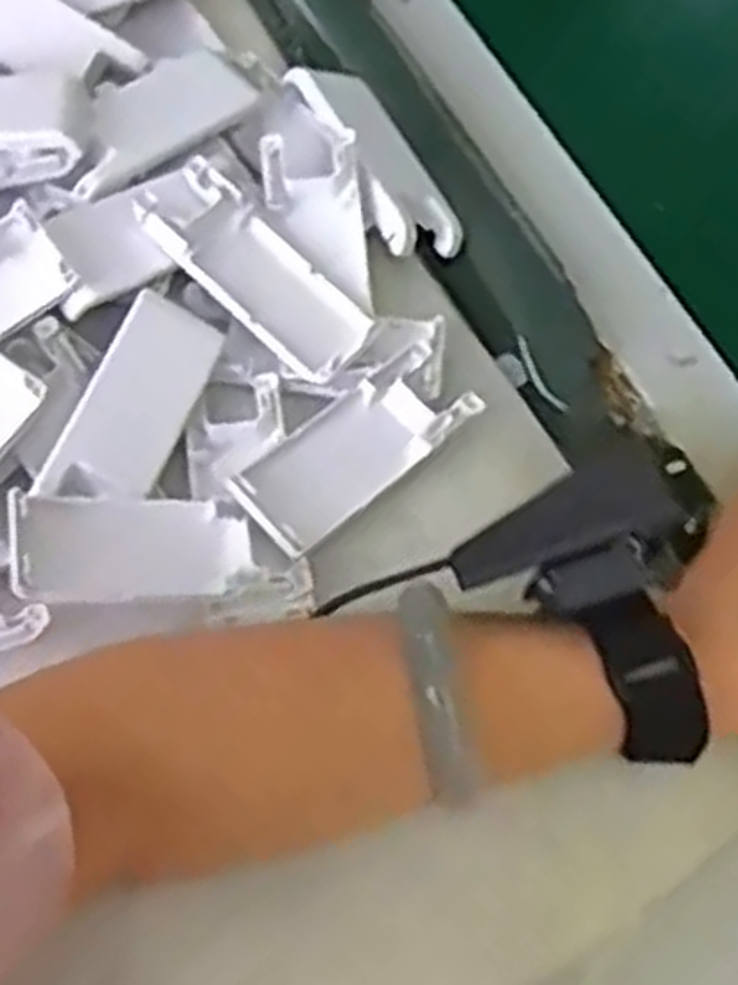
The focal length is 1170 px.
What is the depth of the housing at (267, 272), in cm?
46.1
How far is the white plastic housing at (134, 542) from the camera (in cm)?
41.0
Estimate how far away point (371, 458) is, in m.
0.424
